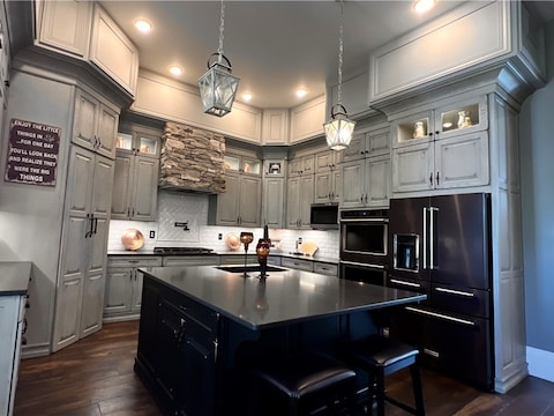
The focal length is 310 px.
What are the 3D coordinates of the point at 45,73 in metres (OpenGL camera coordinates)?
(-2.27, 1.32, -2.80)

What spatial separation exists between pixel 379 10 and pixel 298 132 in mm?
2471

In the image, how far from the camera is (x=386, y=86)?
148 inches

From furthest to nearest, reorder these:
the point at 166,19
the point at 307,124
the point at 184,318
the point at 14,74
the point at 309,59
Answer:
the point at 307,124 > the point at 309,59 > the point at 166,19 > the point at 14,74 > the point at 184,318

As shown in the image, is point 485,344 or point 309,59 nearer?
point 485,344

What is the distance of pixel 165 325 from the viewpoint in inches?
86.5

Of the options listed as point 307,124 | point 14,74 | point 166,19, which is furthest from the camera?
point 307,124

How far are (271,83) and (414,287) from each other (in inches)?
135

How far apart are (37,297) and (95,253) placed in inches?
31.0

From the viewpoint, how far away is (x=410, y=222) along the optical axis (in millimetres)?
3506

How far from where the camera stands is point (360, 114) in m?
4.28

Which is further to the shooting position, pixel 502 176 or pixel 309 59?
pixel 309 59

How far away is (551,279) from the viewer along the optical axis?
332cm

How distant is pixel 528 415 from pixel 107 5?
5163 millimetres

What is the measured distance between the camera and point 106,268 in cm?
381

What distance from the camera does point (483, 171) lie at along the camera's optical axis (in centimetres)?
311

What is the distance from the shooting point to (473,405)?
2.62 m

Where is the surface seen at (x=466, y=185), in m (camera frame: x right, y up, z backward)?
(1.78, 0.21, -3.19)

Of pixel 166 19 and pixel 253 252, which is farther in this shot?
pixel 253 252

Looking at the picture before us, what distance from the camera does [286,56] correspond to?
4099 mm

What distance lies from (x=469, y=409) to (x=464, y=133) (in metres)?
2.39

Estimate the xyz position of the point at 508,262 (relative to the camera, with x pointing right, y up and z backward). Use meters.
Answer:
(2.16, -0.52, -3.22)

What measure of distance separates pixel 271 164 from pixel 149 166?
2.30 m
